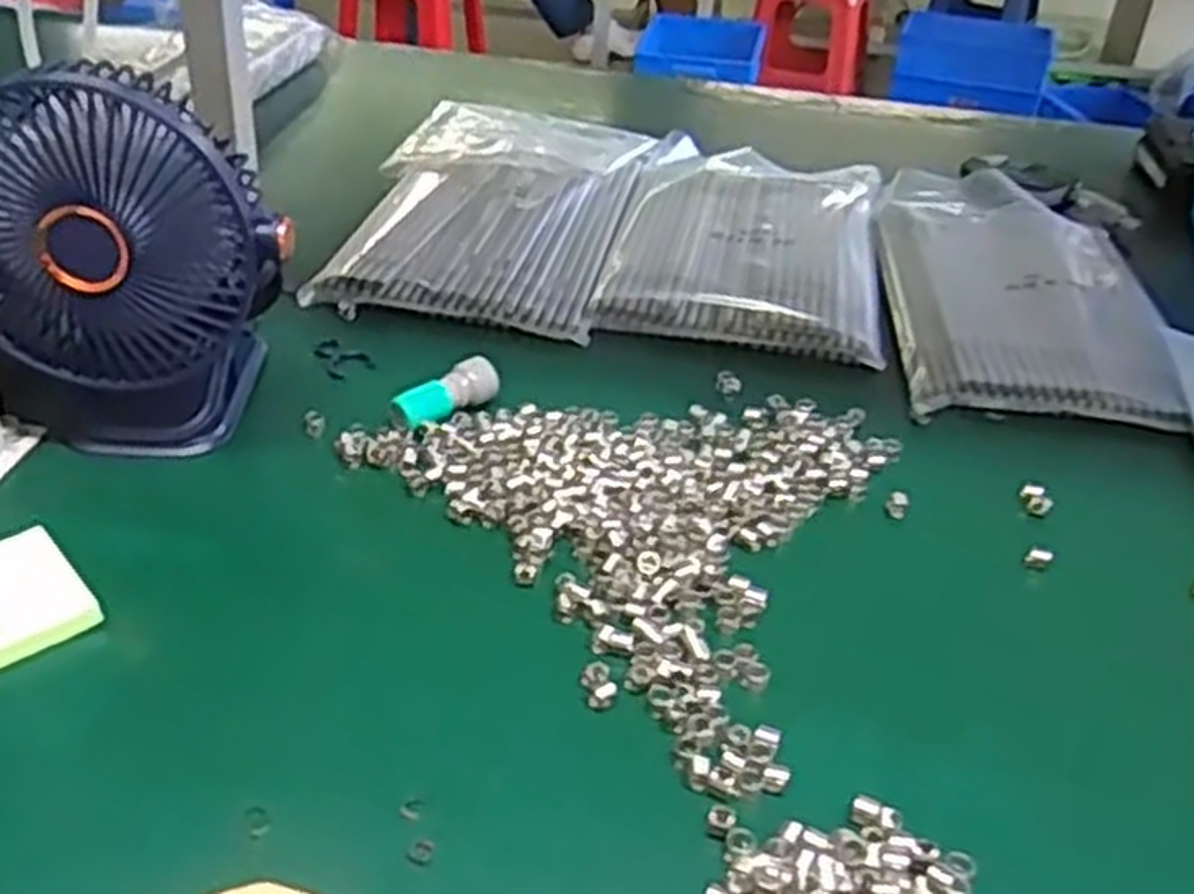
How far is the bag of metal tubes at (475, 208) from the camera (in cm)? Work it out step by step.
Endpoints: (296, 291), (589, 341)
Real size: about 21.5 cm
Size in the image = sqrt((589 - 296)^2 + (341 - 291)^2) = 297 px
Focal length: about 1170 px
Distance from the camera = focal length * real size / size in the image = 1170 * 21.5 / 297 = 84.7 cm
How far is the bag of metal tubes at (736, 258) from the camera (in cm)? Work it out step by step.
Endpoints: (589, 305), (880, 305)
Real size: about 21.1 cm
Size in the image = 880 - 589 = 291 px
Distance from the camera = focal length * real size / size in the image = 1170 * 21.1 / 291 = 84.8 cm
